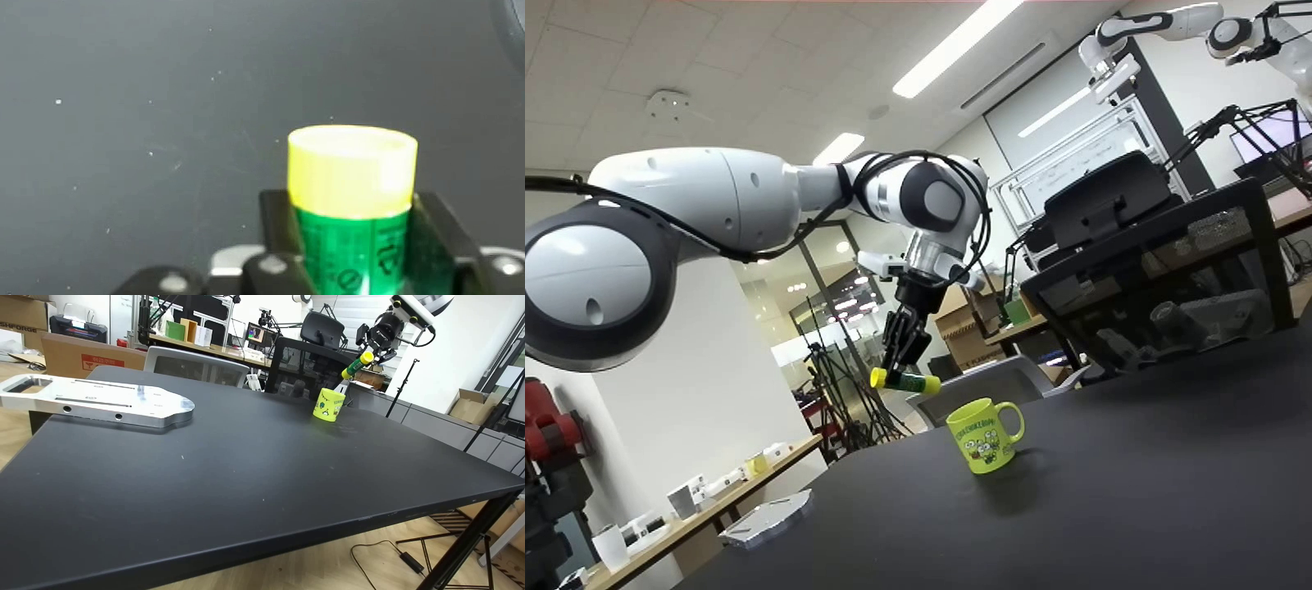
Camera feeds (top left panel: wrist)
1. Let me know the depth of point (490, 259). Tell me briefly.
13.1 centimeters, roughly.
2. Depth of point (179, 54) from the viewer? Answer in a sentence.
It's roughly 42.5 centimeters from the lens.
3. Camera distance of point (223, 114)? Tell me briefly.
Approximately 42.3 centimeters.
4. Work out how far point (284, 154) is from the camera's viewpoint. Tell me briefly.
Maybe 43.3 centimeters.
5. the depth at point (17, 253)? Answer in a sentence.
It's 33.4 centimeters away.
6. How much distance separates the camera from point (322, 53)? Answer in a sentence.
It's about 48.1 centimeters away.
7. Tell me how far into the scene point (19, 169) sits, measured from the camera. Tell me briefly.
35.0 centimeters, roughly.
8. Measure point (17, 253) to point (284, 154), straight line. Tell me briefly.
~17.5 centimeters
